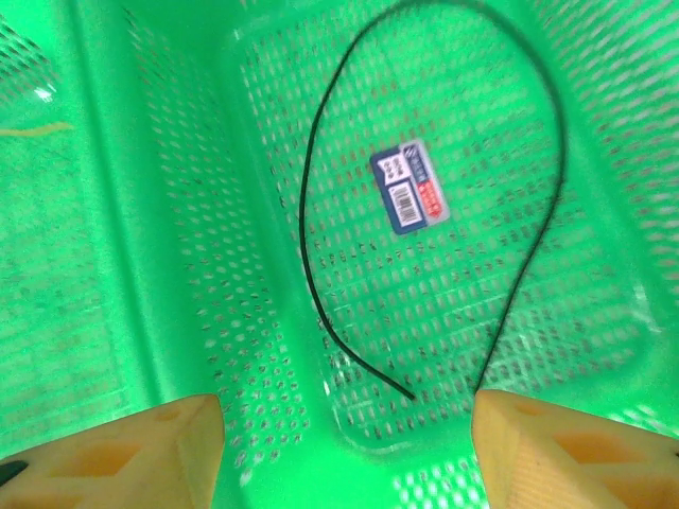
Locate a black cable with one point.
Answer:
[308, 265]

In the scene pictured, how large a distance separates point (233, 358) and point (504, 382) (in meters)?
0.148

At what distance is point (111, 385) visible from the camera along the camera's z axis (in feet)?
0.888

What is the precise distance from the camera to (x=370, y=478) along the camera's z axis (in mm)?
223

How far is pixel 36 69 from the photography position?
0.293 meters

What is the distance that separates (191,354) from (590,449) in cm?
14.5

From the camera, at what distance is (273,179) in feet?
0.887

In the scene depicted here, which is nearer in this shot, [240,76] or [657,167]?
[657,167]

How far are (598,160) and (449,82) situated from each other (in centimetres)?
10.0

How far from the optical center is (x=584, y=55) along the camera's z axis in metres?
0.225

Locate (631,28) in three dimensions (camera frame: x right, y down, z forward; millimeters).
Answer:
(135, -105, 191)

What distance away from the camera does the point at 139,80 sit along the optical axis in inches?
8.12

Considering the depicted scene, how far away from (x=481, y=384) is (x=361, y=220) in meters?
0.118

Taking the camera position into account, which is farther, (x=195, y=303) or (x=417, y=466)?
(x=417, y=466)

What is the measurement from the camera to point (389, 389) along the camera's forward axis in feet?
0.790

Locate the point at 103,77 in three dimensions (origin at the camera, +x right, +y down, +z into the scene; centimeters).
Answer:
(-11.3, -8.4, 19.4)

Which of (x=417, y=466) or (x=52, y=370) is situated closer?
(x=417, y=466)

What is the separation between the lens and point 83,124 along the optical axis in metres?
0.189
